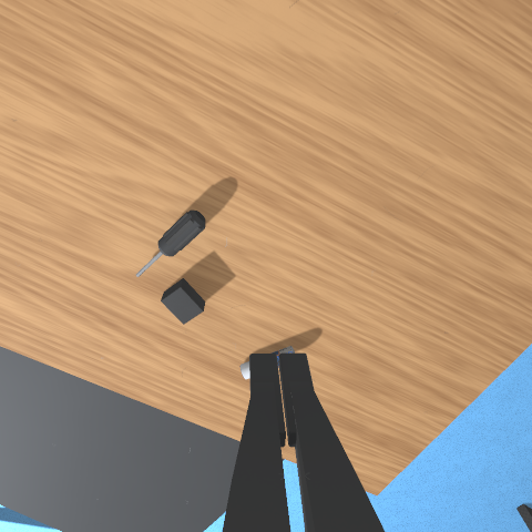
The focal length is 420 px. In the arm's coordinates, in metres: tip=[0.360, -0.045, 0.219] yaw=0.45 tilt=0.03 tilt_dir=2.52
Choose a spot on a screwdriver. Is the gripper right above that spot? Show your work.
Screwdriver: at (178, 236)
Where the gripper would land: (263, 212)
Offset right in the image ≈ -0.063 m
Offset up in the image ≈ -0.012 m
Image right, in the arm's axes = (cos(yaw), sin(yaw)) = (cos(0.45), sin(0.45)) = (0.900, 0.435)
Image up, in the arm's axes = (-sin(yaw), cos(yaw)) = (-0.435, 0.900)
Move = offset right × image right + offset up × image up = -0.063 × (0.900, 0.435) + (-0.012) × (-0.435, 0.900) = (-0.051, -0.038) m
Target = tip + move = (0.360, -0.045) + (-0.051, -0.038) = (0.309, -0.083) m
Distance to move = √((-0.051)² + (-0.038)²) = 0.064 m
Lined up (within 0.02 m)? 0.064 ≥ 0.02, so no
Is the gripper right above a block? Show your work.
Block: at (183, 302)
Where the gripper would land: (263, 212)
Offset right in the image ≈ -0.066 m
Offset up in the image ≈ -0.069 m
Image right, in the arm's axes = (cos(yaw), sin(yaw)) = (cos(0.45), sin(0.45)) = (0.900, 0.435)
Image up, in the arm's axes = (-sin(yaw), cos(yaw)) = (-0.435, 0.900)
Move = offset right × image right + offset up × image up = -0.066 × (0.900, 0.435) + (-0.069) × (-0.435, 0.900) = (-0.029, -0.091) m
Target = tip + move = (0.360, -0.045) + (-0.029, -0.091) = (0.331, -0.136) m
Distance to move = √((-0.029)² + (-0.091)²) = 0.096 m
Lined up (within 0.02 m)? 0.096 ≥ 0.02, so no
